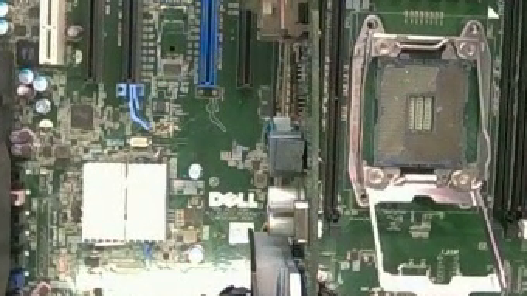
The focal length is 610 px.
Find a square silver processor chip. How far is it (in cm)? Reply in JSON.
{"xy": [422, 96], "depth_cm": 33.0}
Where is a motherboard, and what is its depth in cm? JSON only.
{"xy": [169, 98], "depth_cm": 32.8}
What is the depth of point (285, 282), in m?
0.143
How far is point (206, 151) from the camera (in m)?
0.329
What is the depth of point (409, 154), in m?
0.331
